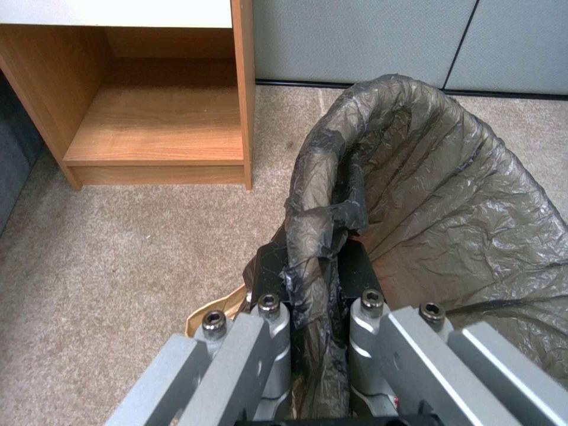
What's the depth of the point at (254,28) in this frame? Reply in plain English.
That's 0.758m.
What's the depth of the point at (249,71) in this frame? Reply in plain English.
That's 0.583m.
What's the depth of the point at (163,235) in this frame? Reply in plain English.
That's 0.589m.
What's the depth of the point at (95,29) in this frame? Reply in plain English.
That's 0.696m.
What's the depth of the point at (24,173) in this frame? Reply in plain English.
That's 0.633m.
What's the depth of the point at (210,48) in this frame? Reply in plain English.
That's 0.767m.
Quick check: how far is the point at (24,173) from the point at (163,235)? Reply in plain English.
Roughly 0.345m in a straight line.
